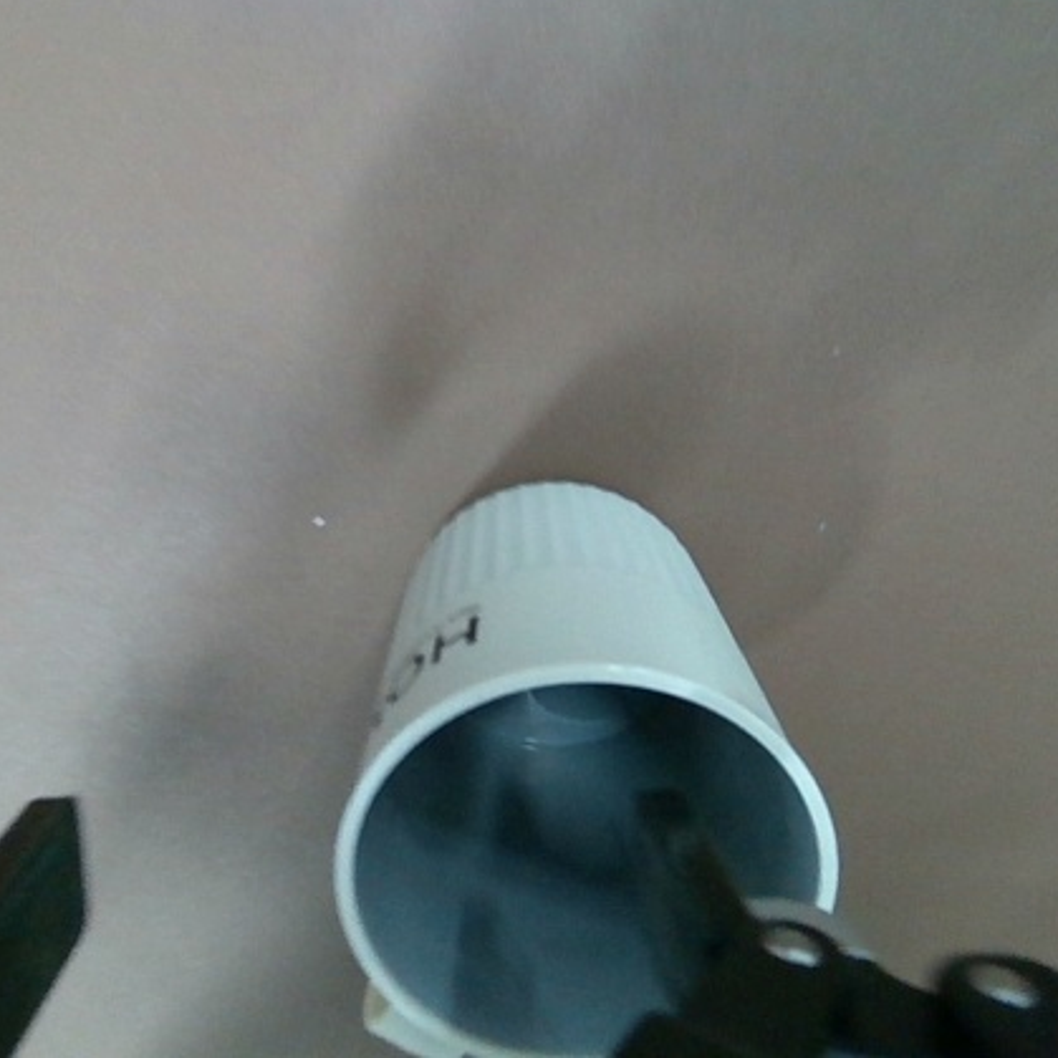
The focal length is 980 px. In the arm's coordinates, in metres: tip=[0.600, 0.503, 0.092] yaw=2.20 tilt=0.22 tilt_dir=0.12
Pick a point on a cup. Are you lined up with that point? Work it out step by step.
Cup: at (564, 705)
Where the gripper would land: (366, 811)
Gap right in the image ≈ 0.036 m
Gap up in the image ≈ -0.021 m, after correcting for the viewing angle (in raw pixels, the point is above the landing spot)
Image right, in the arm's axes = (cos(yaw), sin(yaw)) = (cos(2.20), sin(2.20)) = (-0.589, 0.808)
Image up, in the arm's axes = (-sin(yaw), cos(yaw)) = (-0.808, -0.589)
Move = gap right × image right + gap up × image up = 0.036 × (-0.589, 0.808) + (-0.021) × (-0.808, -0.589) = (-0.004, 0.041) m
New position = tip + move = (0.600, 0.503) + (-0.004, 0.041) = (0.596, 0.544) m
Length of the move = √((-0.004)² + 0.041²) = 0.041 m
Lined up (within 0.02 m)? 0.041 ≥ 0.02, so no
